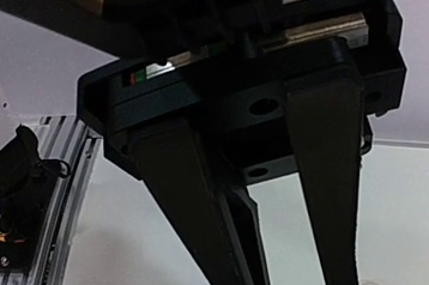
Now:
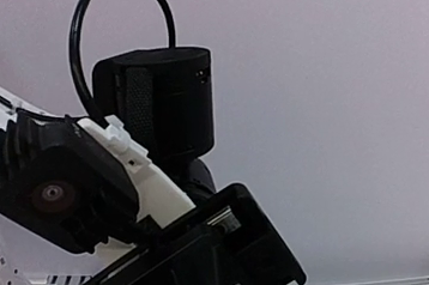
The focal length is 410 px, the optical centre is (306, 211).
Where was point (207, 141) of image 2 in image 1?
moved
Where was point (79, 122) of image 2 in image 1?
moved
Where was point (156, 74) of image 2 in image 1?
moved
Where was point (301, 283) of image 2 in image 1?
moved
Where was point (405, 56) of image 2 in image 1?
out of view
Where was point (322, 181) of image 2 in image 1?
hidden
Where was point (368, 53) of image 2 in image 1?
out of view
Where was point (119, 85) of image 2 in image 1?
moved
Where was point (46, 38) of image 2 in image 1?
out of view
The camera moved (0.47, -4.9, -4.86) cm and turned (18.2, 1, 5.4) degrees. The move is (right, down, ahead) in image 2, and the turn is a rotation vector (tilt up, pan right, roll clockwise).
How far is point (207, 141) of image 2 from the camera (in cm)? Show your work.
In image 1: it moved, so can't triangulate
Estimated depth ≈ 22.8 cm
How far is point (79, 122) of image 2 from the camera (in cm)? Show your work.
In image 1: it moved, so can't triangulate
Estimated depth ≈ 12.2 cm
